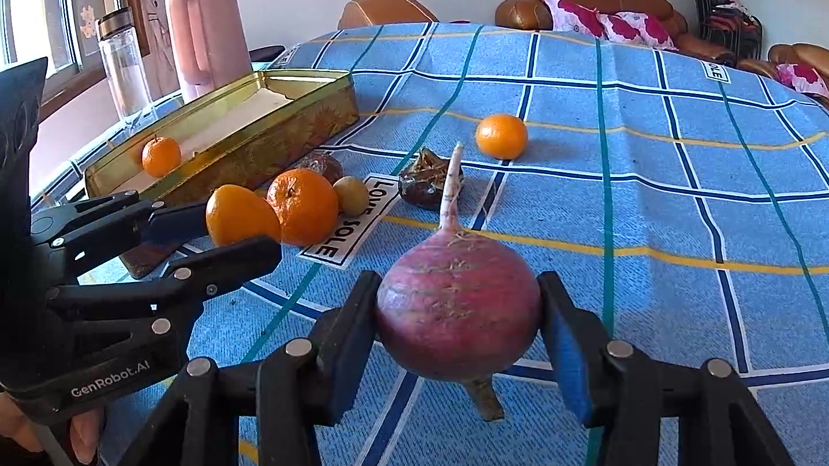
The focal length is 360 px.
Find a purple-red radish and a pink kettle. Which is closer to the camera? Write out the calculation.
Purple-red radish: at (459, 304), depth ~ 8.8 cm
Pink kettle: at (206, 28), depth ~ 39.5 cm
Depths: 8.8 < 39.5
Closer to the camera: purple-red radish
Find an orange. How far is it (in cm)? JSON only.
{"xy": [302, 197], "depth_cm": 18.7}
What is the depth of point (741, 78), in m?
0.318
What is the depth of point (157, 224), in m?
0.124
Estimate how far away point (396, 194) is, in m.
0.246
